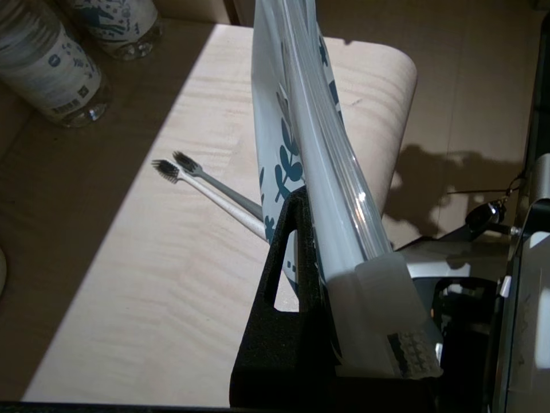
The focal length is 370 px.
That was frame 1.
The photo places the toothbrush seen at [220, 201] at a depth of 307 millimeters.
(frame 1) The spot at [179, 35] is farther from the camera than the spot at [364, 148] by 92 millimeters.
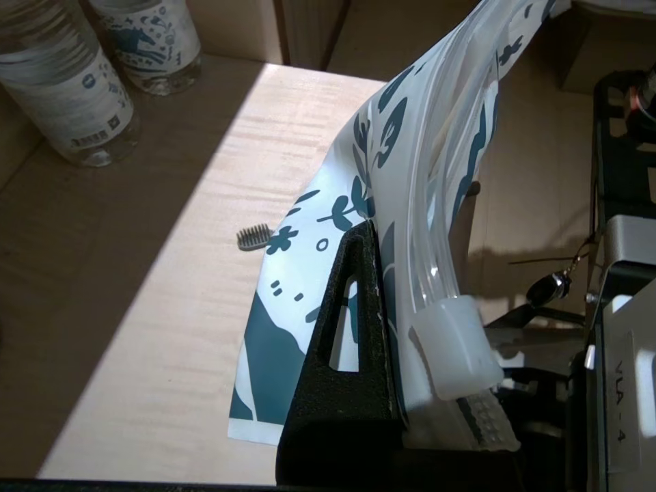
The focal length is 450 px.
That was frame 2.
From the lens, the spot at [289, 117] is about 384 millimeters away.
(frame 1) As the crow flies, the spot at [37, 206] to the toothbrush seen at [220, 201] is 176 millimeters.
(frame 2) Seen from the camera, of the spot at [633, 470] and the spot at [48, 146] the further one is the spot at [48, 146].
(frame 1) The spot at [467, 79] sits 1217 millimeters from the camera.
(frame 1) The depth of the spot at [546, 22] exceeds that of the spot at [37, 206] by 106 millimeters.
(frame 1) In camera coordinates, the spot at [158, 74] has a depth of 383 millimeters.
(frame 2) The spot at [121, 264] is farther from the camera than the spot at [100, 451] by 63 millimeters.
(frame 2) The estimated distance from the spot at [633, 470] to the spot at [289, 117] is 373 millimeters.
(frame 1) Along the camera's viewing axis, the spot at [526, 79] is 1191 millimeters out.
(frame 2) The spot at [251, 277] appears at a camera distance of 305 millimeters.
